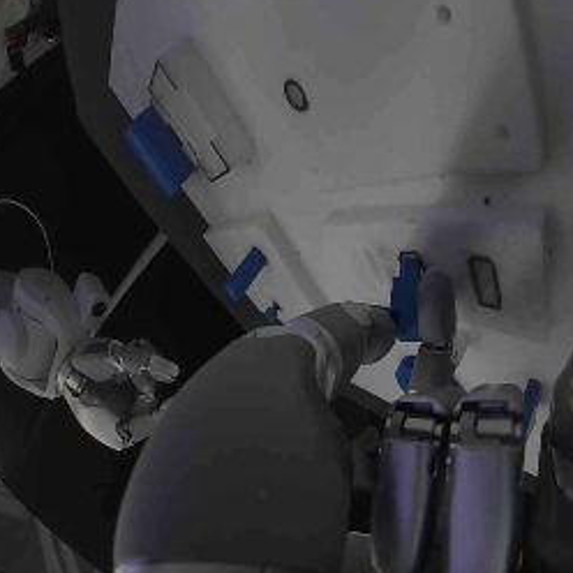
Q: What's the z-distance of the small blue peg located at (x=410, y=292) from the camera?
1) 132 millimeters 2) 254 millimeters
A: 1
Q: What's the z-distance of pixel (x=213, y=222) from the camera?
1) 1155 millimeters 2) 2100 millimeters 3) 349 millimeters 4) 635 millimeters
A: 3
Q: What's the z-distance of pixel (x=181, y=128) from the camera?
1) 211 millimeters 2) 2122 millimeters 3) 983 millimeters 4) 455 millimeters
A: 1
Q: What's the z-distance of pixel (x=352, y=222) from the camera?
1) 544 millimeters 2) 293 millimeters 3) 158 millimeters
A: 3
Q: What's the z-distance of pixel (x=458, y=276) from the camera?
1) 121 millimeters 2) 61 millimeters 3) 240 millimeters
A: 1
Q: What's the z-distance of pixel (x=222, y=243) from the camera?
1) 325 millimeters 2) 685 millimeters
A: 1
